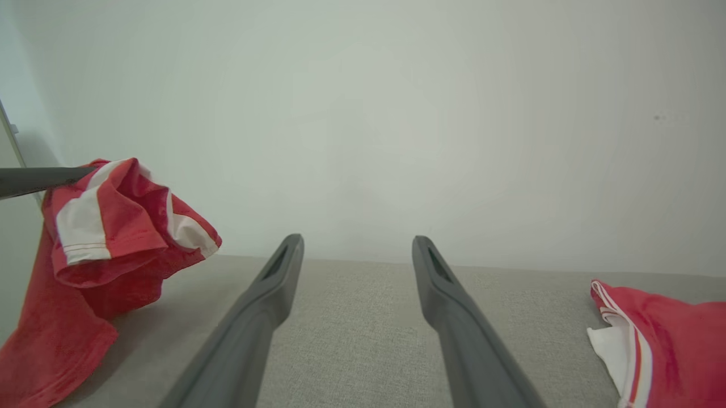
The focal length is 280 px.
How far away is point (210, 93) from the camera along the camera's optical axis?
2.154ft

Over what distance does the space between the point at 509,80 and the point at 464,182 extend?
19.3cm

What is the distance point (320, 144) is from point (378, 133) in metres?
0.134

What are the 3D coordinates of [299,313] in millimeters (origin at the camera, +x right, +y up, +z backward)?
(-76, -136, -342)

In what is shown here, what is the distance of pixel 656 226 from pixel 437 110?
1.451 ft

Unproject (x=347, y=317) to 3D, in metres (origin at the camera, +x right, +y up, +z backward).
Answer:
(-0.017, -0.134, -0.327)

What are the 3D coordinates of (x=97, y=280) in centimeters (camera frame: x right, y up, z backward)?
(-23.6, -6.9, -24.0)

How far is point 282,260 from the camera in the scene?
0.306ft

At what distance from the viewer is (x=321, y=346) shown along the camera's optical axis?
0.944 feet

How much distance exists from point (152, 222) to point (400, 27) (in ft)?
1.612

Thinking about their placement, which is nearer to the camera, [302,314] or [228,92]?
[302,314]

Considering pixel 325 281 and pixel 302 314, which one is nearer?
pixel 302 314

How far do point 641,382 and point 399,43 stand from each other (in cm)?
55.0

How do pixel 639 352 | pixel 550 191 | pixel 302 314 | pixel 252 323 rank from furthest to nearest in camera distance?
pixel 550 191 → pixel 302 314 → pixel 639 352 → pixel 252 323

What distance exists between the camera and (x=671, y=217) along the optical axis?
1.526ft

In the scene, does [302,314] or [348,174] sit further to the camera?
[348,174]

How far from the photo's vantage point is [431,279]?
0.277 ft

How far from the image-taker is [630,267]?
510 mm

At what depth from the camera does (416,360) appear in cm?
26.2

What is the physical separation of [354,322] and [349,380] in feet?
0.242

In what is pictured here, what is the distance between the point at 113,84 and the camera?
737 mm

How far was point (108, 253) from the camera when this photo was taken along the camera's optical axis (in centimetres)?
23.0

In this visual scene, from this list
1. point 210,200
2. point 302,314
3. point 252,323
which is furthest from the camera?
point 210,200
